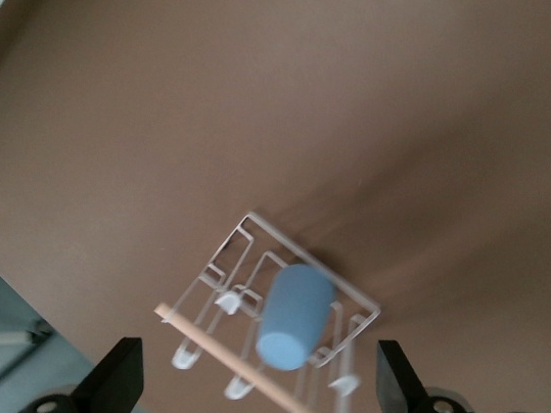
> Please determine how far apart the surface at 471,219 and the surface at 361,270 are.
15.3 cm
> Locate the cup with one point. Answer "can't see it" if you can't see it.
292,316
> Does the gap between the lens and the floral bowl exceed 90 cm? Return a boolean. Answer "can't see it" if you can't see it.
can't see it
